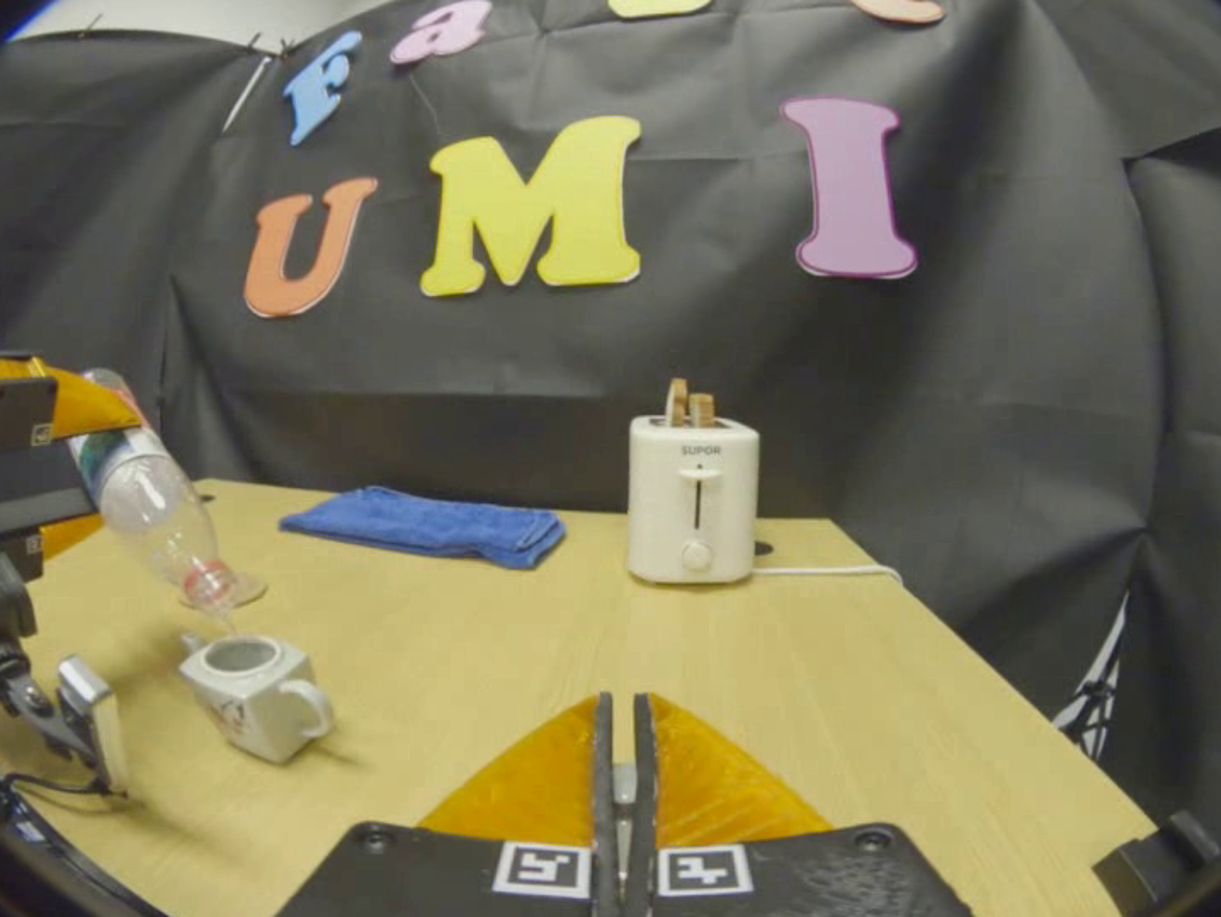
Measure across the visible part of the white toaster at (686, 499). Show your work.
Actual size ≈ 12.3 cm
Opposite edges: (628, 498), (755, 501)
Size in the image = √((755 - 628)² + (501 - 498)²) = 127 px
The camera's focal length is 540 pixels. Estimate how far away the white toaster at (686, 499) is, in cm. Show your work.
Depth = focal length · actual size / size in the image = 540 · 12.3 / 127 = 52.3 cm
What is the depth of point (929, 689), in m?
0.295
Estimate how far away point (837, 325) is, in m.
0.649
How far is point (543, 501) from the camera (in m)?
0.801
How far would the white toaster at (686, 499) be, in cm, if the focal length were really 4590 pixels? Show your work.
Depth = focal length · actual size / size in the image = 4590 · 12.3 / 127 = 444.5 cm
